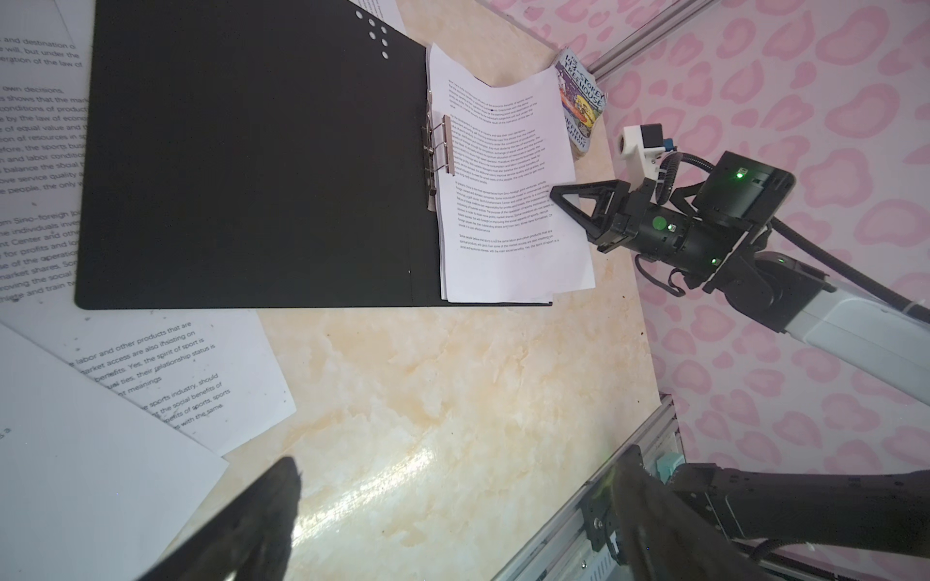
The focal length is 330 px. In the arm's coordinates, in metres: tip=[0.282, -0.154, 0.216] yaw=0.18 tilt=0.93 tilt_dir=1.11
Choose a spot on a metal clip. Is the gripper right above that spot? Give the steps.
Metal clip: pixel (440, 145)
Spot straight below the gripper: (279, 413)
Offset right in the image ≈ 0.135 m
Offset up in the image ≈ 0.268 m
Image right, in the arm's axes = (cos(yaw), sin(yaw)) = (cos(0.18), sin(0.18)) = (0.984, 0.179)
Image up, in the arm's axes = (-sin(yaw), cos(yaw)) = (-0.179, 0.984)
Move = offset right * image right + offset up * image up = 0.135 * (0.984, 0.179) + 0.268 * (-0.179, 0.984) = (0.085, 0.288) m
Goal = tip + move = (0.282, -0.154) + (0.085, 0.288) = (0.367, 0.134) m
Distance to move = sqrt(0.085^2 + 0.288^2) = 0.300 m
Lined up (within 0.02 m)? 0.300 >= 0.02, so no
